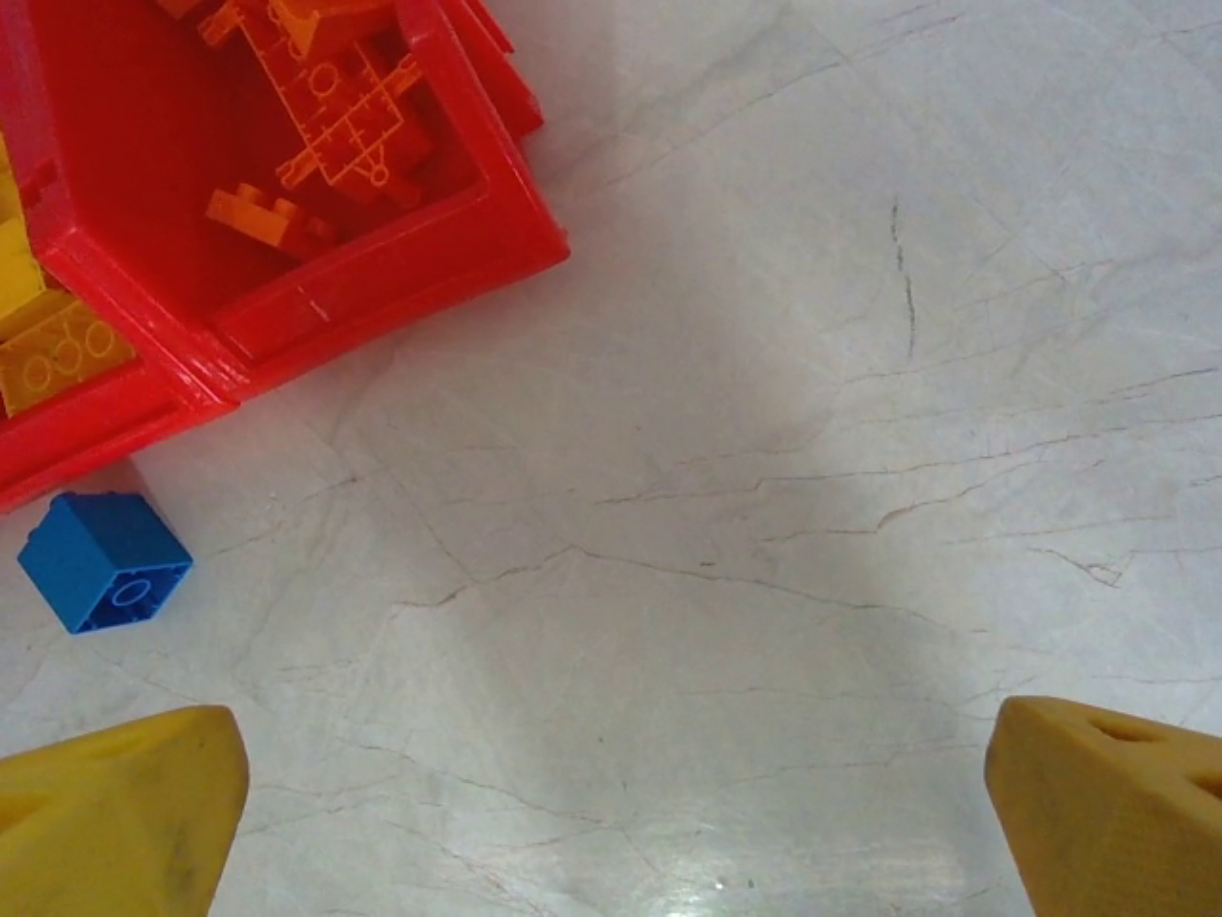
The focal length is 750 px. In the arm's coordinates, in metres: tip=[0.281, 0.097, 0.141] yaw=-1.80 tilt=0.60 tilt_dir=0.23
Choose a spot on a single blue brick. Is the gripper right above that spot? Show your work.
Single blue brick: at (105, 560)
Going straight down, the gripper lands at: (743, 611)
Error right in the image ~ -0.210 m
Error up in the image ~ 0.015 m
Image right, in the arm's axes = (cos(yaw), sin(yaw)) = (cos(-1.80), sin(-1.80)) = (-0.227, -0.974)
Image up, in the arm's axes = (-sin(yaw), cos(yaw)) = (0.974, -0.227)
Move = error right * image right + error up * image up = -0.210 * (-0.227, -0.974) + 0.015 * (0.974, -0.227) = (0.062, 0.201) m
New position = tip + move = (0.281, 0.097) + (0.062, 0.201) = (0.343, 0.298) m
Length of the move = sqrt(0.062**2 + 0.201**2) = 0.210 m
Lined up (within 0.02 m)? 0.210 >= 0.02, so no
